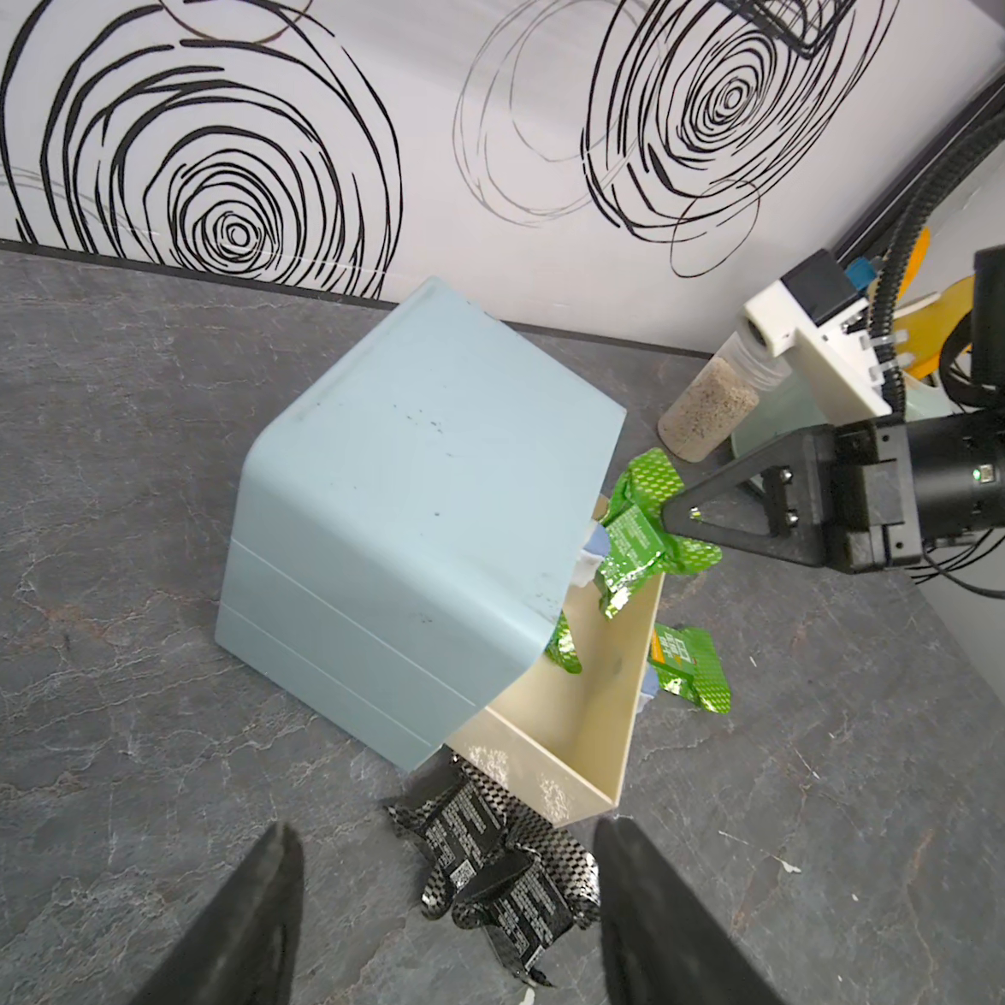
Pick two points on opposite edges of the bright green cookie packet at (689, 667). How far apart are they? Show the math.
Real size ≈ 5.6 cm
Edges: (687, 699), (693, 628)
Apparent size = sqrt((693 - 687)^2 + (699 - 628)^2) = 71 px
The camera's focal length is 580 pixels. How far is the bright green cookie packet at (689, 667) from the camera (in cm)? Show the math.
Distance = focal length * real size / apparent size = 580 * 5.6 / 71 = 45.7 cm
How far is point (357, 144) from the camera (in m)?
0.500
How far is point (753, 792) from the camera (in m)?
0.420
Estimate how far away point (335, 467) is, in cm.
21.6
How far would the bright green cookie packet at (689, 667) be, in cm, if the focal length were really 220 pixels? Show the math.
Distance = focal length * real size / apparent size = 220 * 5.6 / 71 = 17.4 cm
